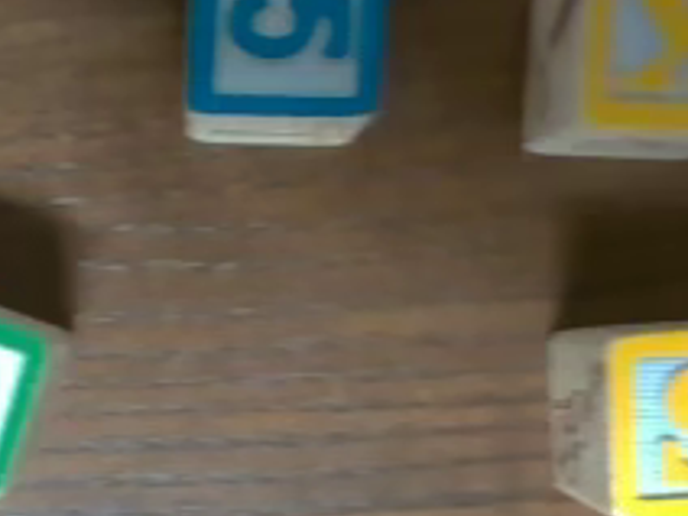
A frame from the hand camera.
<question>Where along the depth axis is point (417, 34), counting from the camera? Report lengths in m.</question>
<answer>0.208 meters.</answer>
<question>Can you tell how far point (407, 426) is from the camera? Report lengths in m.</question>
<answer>0.205 meters.</answer>
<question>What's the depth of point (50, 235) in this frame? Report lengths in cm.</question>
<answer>19.8 centimeters.</answer>
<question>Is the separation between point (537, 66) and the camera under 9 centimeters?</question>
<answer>No.</answer>
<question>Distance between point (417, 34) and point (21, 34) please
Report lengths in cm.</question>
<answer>7.4 centimeters.</answer>
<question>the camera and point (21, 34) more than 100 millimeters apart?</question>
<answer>Yes.</answer>
